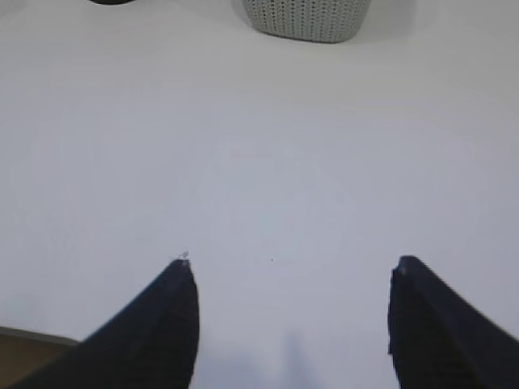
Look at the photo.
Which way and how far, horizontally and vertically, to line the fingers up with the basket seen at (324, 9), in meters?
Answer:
0.041 m to the right / 0.017 m up
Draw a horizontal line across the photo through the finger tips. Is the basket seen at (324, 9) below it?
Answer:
no
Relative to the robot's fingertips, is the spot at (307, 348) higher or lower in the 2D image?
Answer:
lower
